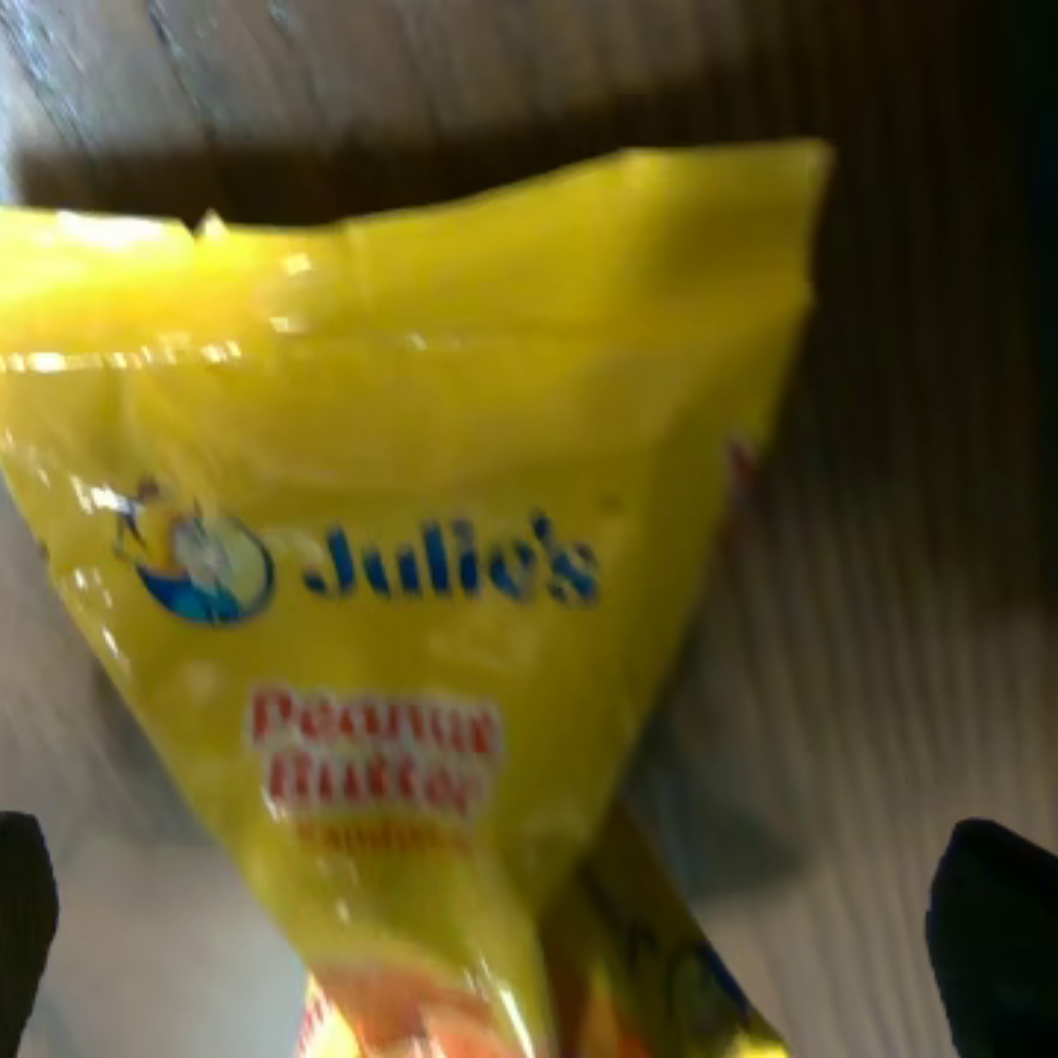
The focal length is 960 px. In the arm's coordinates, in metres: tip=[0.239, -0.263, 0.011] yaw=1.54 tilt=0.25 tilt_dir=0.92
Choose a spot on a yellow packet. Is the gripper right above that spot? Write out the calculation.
Yellow packet: at (374, 436)
Where the gripper would land: (474, 868)
Gap right in the picture ≈ -0.006 m
Gap up in the picture ≈ 0.047 m
Picture right, in the arm's axes = (cos(yaw), sin(yaw)) = (cos(1.54), sin(1.54)) = (0.031, 1.000)
Picture up, in the arm's axes = (-sin(yaw), cos(yaw)) = (-1.000, 0.031)
Move = gap right × picture right + gap up × picture up = -0.006 × (0.031, 1.000) + 0.047 × (-1.000, 0.031) = (-0.047, -0.005) m
Target = tip + move = (0.239, -0.263) + (-0.047, -0.005) = (0.192, -0.268) m
Length of the move = √((-0.047)² + (-0.005)²) = 0.047 m
Lined up (within 0.02 m)? 0.047 ≥ 0.02, so no
